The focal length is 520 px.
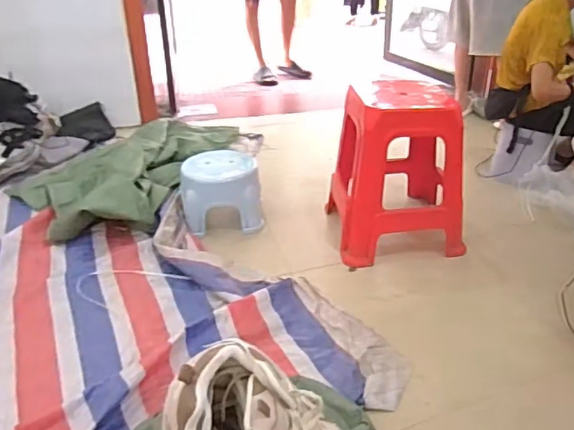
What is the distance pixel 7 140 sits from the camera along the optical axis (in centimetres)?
224.0

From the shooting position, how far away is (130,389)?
4.063 ft

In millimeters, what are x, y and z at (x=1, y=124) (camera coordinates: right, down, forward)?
(-1032, -349, 2217)

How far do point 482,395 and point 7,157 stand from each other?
192.0 cm

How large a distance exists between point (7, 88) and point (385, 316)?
173.6cm

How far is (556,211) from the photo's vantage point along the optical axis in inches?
69.70

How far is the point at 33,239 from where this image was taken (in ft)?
5.99

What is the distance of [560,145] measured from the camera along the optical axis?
2.13 m

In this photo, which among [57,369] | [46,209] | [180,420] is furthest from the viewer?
[46,209]

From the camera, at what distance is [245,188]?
71.83 inches

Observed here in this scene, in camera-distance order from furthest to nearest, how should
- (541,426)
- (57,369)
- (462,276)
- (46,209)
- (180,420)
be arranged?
(46,209)
(462,276)
(57,369)
(541,426)
(180,420)

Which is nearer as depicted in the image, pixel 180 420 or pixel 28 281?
pixel 180 420

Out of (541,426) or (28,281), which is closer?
(541,426)

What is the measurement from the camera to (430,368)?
4.016 feet

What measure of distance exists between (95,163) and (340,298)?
1.21 metres

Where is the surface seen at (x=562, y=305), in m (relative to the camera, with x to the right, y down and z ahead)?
(0.726, 0.244, 1.267)

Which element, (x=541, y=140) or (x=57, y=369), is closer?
(x=57, y=369)

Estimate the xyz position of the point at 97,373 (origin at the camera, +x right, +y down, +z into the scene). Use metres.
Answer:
(-0.413, 0.359, 1.342)

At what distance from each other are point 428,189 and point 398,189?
135 mm

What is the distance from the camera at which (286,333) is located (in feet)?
4.58

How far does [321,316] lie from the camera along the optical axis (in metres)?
1.44

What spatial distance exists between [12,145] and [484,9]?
7.136ft

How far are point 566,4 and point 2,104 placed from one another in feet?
7.05
